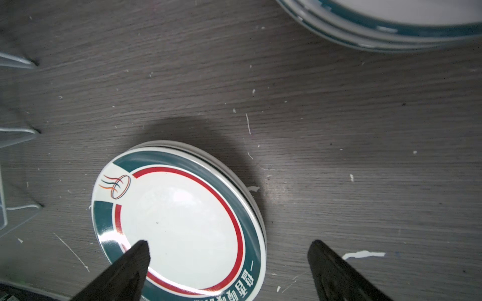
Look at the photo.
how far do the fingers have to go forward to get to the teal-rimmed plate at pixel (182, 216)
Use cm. around 5.2 cm
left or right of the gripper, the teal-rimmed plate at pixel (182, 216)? left
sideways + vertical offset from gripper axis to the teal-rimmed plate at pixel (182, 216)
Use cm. 4.7 cm left, then 3.2 cm down
